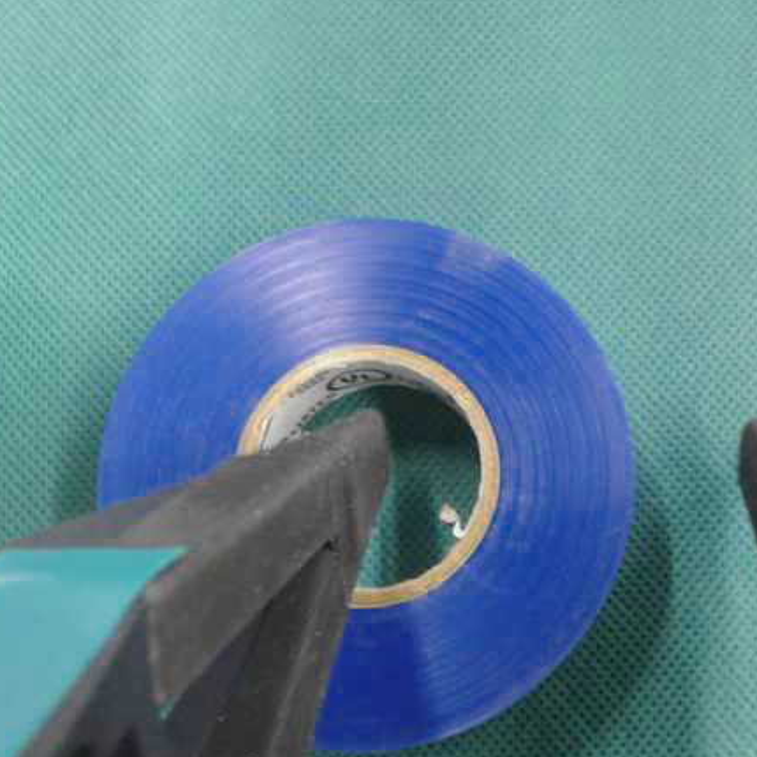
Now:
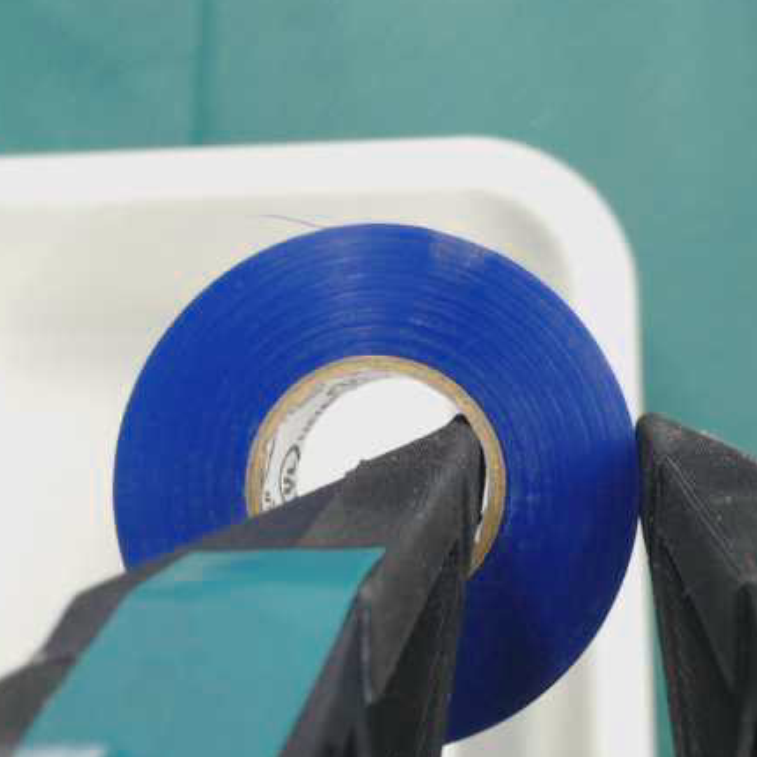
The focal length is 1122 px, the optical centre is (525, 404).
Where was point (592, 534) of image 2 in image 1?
moved
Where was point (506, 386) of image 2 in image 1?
moved
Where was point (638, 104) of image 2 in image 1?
[98, 14]
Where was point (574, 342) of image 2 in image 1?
moved
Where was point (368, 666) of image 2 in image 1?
on the gripper
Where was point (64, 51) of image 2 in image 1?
out of view
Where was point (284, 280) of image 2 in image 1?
moved
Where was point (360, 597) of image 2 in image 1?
on the gripper
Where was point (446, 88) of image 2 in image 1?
out of view
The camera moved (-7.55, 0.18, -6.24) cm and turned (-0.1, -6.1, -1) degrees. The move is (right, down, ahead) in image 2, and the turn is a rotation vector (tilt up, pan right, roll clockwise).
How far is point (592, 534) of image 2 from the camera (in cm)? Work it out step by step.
Match in image 1: it moved, so can't triangulate
Depth ≈ 14.3 cm
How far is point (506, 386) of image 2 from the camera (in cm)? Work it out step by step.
Match in image 1: it moved, so can't triangulate
Depth ≈ 14.2 cm
